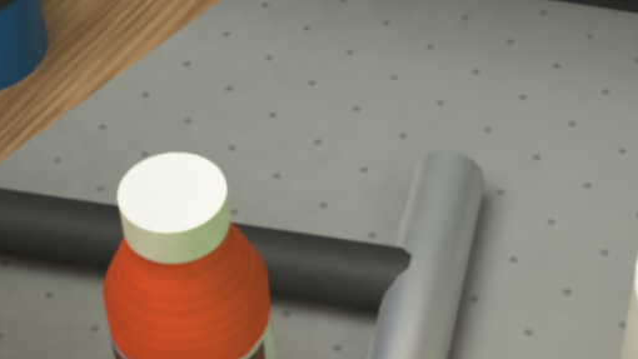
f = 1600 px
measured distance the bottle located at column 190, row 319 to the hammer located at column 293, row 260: 12 cm.
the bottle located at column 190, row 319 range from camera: 46 cm.
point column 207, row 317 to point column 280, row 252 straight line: 12 cm.
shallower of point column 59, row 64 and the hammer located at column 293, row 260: The hammer located at column 293, row 260.
